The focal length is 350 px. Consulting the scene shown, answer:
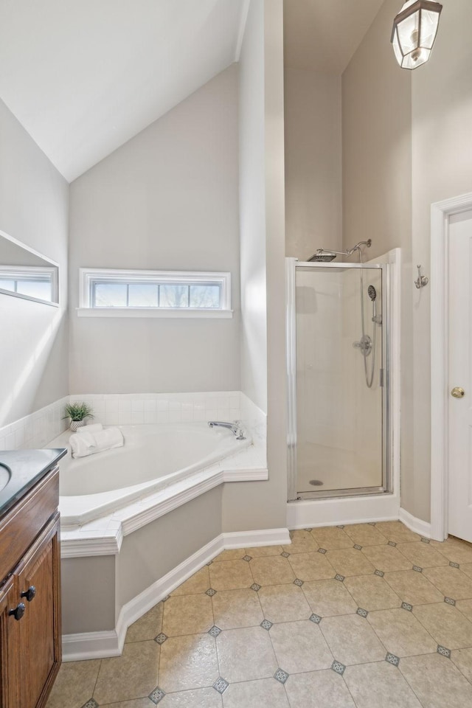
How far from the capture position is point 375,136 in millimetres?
2812

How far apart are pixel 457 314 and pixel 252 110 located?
2.02 metres

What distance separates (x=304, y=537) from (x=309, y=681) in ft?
3.20

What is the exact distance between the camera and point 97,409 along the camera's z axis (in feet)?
9.91

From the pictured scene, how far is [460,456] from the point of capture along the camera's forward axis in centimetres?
220

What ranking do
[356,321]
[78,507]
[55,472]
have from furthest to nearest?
[356,321]
[78,507]
[55,472]

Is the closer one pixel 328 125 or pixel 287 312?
pixel 287 312

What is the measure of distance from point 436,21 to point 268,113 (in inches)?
40.4

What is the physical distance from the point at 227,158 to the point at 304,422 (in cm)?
240

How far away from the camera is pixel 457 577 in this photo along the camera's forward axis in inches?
74.7

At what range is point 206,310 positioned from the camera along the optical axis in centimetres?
311

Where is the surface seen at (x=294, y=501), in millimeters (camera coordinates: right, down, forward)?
(398, 999, 2398)

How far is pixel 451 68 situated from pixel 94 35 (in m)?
2.03

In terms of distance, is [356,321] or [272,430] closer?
[272,430]

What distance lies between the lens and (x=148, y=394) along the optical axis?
3.08 meters

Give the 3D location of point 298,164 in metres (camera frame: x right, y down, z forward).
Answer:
(0.59, -1.81, 3.37)

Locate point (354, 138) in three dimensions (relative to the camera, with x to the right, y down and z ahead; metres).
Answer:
(1.06, -1.93, 3.16)

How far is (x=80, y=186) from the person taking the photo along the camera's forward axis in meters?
2.95

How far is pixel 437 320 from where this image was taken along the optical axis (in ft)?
7.23

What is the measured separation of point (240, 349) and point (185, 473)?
4.56 ft

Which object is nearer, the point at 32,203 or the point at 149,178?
the point at 32,203

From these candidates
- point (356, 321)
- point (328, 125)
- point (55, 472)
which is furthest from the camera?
point (328, 125)

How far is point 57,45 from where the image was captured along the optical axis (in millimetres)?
1738
